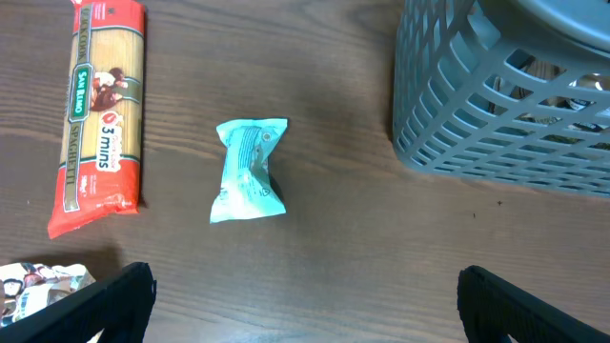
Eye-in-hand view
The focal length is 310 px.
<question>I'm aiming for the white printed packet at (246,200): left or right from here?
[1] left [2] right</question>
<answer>1</answer>
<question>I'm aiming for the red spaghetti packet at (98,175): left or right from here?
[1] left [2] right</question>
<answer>1</answer>
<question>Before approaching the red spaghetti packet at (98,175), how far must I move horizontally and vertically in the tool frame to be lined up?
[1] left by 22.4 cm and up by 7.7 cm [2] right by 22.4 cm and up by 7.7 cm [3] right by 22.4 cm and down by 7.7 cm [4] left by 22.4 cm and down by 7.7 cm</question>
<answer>4</answer>
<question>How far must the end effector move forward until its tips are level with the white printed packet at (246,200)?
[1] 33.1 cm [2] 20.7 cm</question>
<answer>2</answer>
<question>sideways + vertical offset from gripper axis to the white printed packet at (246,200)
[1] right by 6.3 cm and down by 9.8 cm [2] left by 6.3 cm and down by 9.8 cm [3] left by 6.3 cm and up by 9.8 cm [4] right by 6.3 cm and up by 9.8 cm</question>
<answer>2</answer>
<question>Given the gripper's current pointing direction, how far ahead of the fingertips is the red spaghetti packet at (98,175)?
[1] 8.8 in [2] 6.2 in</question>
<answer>1</answer>
